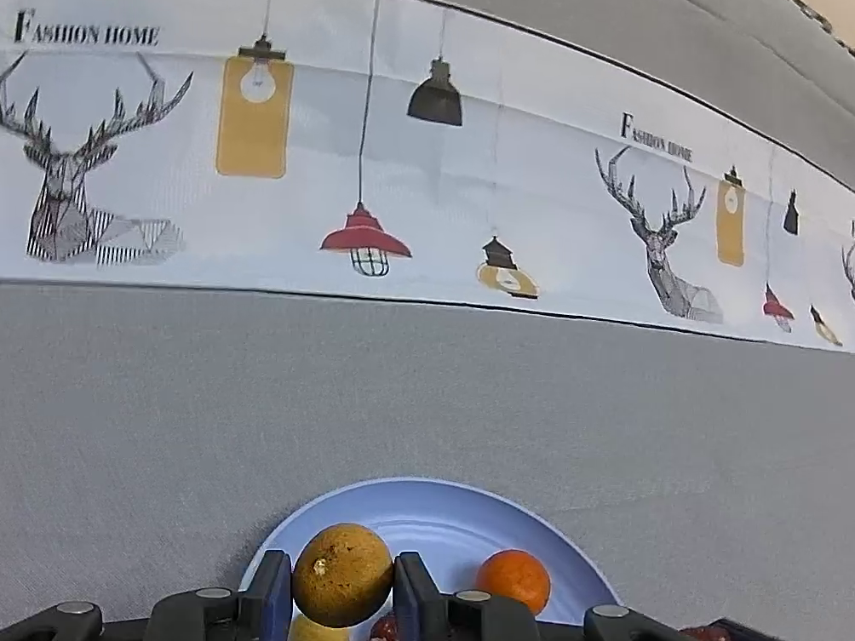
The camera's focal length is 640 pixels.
> For the log: distance between the yellow fruit at 343,572 and the blue plate at 456,526 (cm)?
19.8
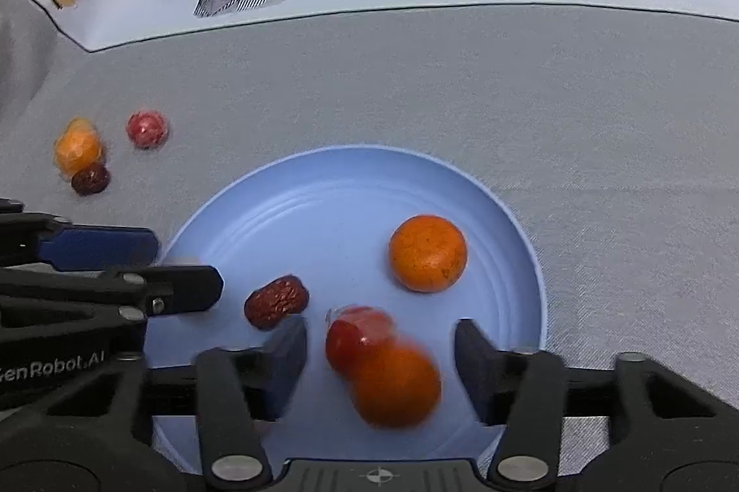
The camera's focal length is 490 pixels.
> For the log: distance between the blue plate at 318,216 and the date at 282,295 (cm)?
6.0
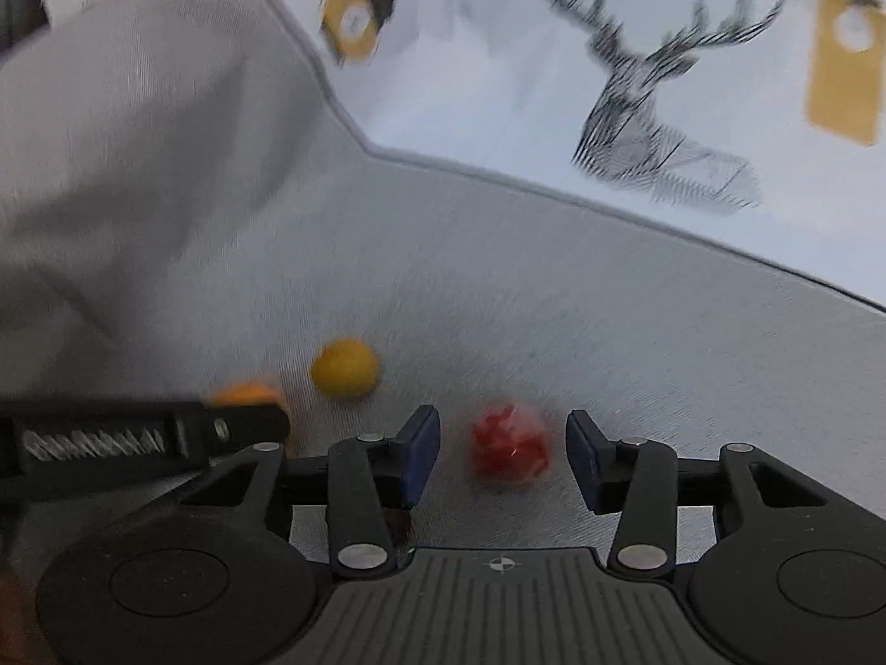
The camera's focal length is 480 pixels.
> For the log: distance between the grey cloth at 198,221 and the red fruit at 509,436 (cm)?
21.2
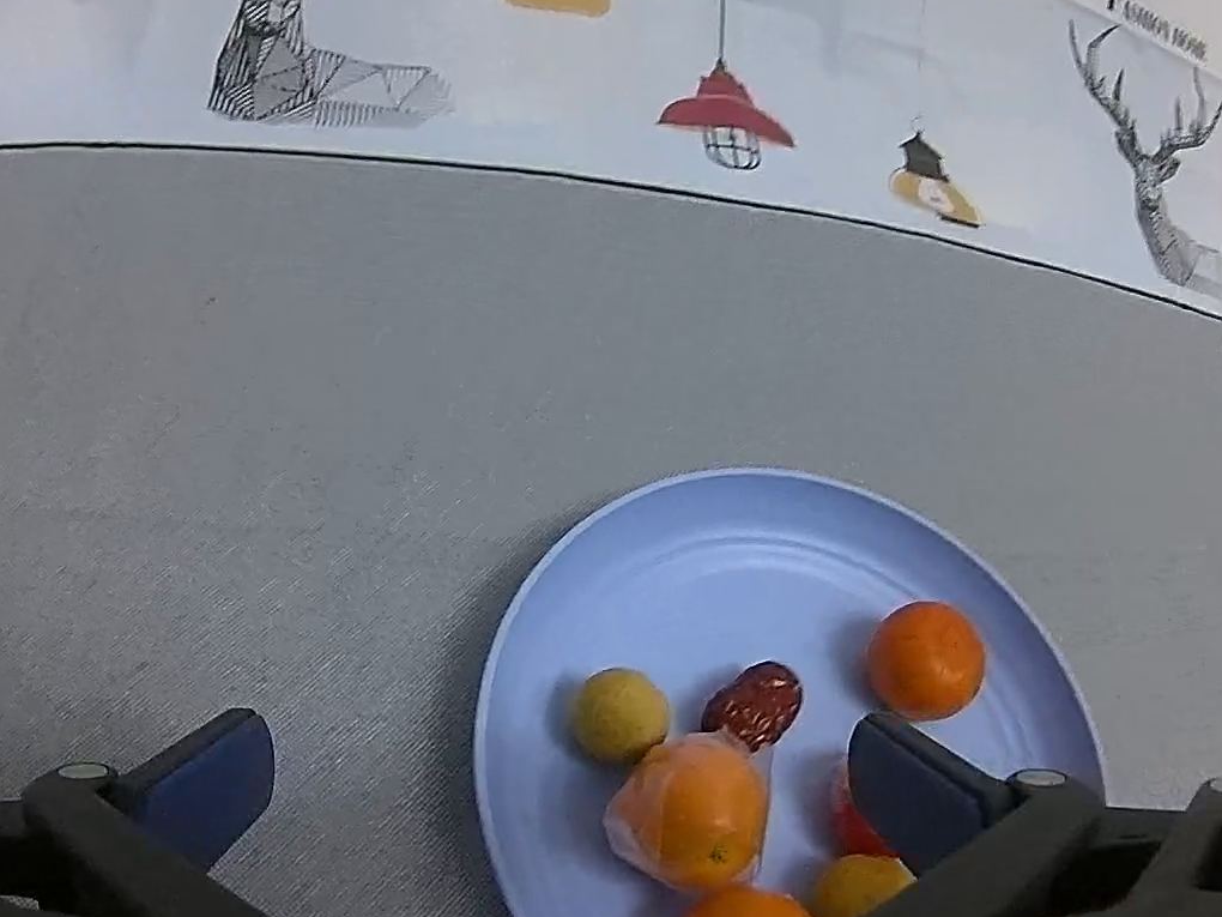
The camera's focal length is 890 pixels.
> For the log: distance between the blue plate at 702,575 and the yellow fruit at 623,717 (cm)?
6.9
